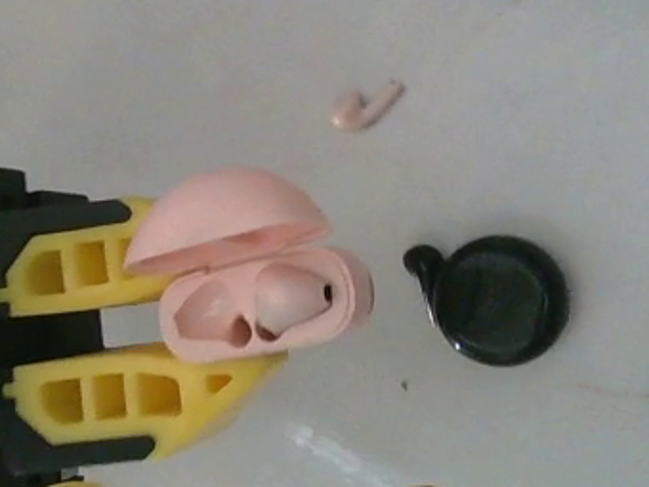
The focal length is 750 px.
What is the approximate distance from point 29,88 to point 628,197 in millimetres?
343

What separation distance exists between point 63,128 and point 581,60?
0.938 ft

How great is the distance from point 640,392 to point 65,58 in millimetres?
346

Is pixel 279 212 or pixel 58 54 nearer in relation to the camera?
pixel 279 212

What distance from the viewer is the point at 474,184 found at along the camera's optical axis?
0.31 metres

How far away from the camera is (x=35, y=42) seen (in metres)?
0.44

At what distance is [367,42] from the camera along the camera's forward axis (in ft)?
1.09

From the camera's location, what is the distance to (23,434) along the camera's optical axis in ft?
0.57

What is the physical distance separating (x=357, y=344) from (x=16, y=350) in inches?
6.86

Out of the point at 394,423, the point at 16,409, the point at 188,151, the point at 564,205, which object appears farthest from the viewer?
the point at 188,151

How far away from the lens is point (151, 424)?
172 millimetres

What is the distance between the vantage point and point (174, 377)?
17.2 centimetres

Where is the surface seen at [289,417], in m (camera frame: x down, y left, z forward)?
(0.081, 0.017, 0.348)

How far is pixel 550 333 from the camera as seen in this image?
0.907 ft

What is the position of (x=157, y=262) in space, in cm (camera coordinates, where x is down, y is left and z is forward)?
(0.4, 3.6, 15.8)

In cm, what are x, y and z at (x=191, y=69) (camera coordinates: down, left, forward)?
(-9.0, 6.9, 38.1)

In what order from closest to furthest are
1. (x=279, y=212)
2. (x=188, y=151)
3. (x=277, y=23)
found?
(x=279, y=212), (x=277, y=23), (x=188, y=151)

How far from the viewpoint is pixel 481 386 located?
0.30 m

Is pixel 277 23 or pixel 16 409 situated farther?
pixel 277 23

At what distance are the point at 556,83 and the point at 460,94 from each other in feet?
0.12

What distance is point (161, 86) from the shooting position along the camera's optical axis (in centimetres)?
39.1

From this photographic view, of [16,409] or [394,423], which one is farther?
[394,423]

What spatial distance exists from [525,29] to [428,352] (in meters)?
0.13
